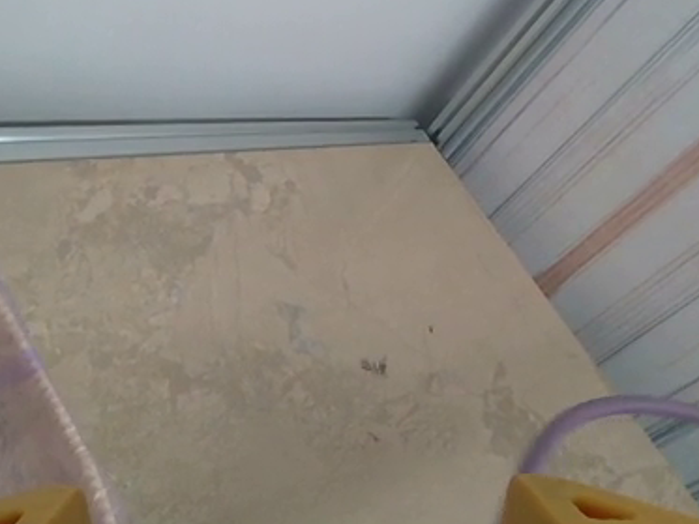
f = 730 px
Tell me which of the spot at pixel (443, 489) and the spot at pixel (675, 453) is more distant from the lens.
The spot at pixel (675, 453)
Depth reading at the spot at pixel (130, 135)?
69.8 cm
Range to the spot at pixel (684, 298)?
87.1 cm
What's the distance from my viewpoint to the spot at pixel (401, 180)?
90.0 cm
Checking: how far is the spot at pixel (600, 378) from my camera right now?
86.9 cm
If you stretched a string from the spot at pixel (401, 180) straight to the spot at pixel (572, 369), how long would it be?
29.3 cm
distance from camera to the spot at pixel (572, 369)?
84.9 cm
